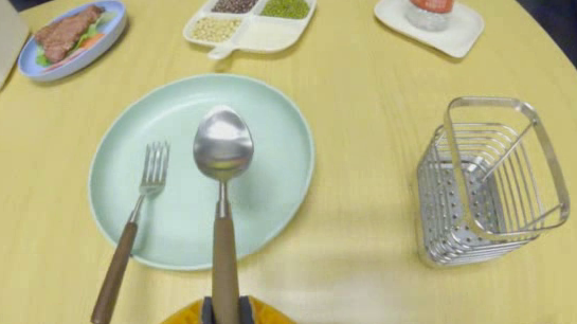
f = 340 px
> Estimate the distance from the camera to pixel (113, 263).
A: 132 mm
B: 211 mm
C: 338 mm
B
> From the camera, how far is the plate at (285, 187)?
A: 132 mm
B: 600 mm
C: 281 mm
C
> distance camera the white coaster at (458, 33)
A: 177 mm
B: 382 mm
B
> Which has the lower depth value, pixel (440, 234) or pixel (110, 306)?
A: pixel (110, 306)
B: pixel (440, 234)
A
> From this vantage point, how far off is pixel (482, 292)?
A: 442 mm
B: 225 mm
C: 114 mm
D: 58 mm
B
> Tell me the distance between the white coaster at (458, 33) and the plate at (285, 187).
A: 334 mm
B: 176 mm
C: 93 mm
A
